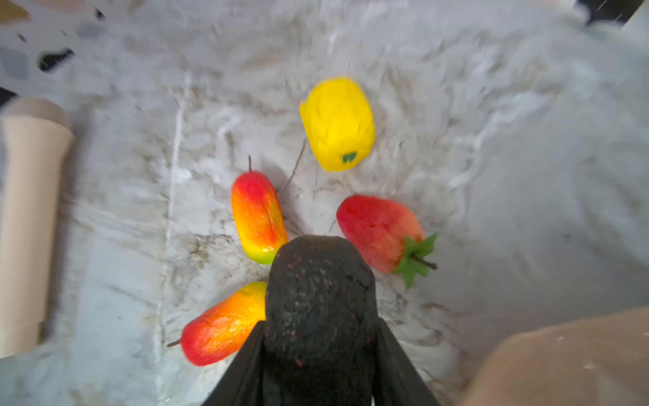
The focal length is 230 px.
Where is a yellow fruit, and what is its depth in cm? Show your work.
Pixel: (334, 112)
Edges: (306, 135), (372, 113)
Span in pixels = sqrt((372 - 306)**2 + (135 - 113)**2) = 70 px
Physical span ~ 5.7 cm
Depth = focal length * physical span / span in pixels = 230 * 5.7 / 70 = 18.7 cm
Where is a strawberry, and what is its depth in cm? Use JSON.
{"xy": [379, 224], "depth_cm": 17.3}
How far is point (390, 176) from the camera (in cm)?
22.9
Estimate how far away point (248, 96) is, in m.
0.269
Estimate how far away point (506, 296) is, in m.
0.191
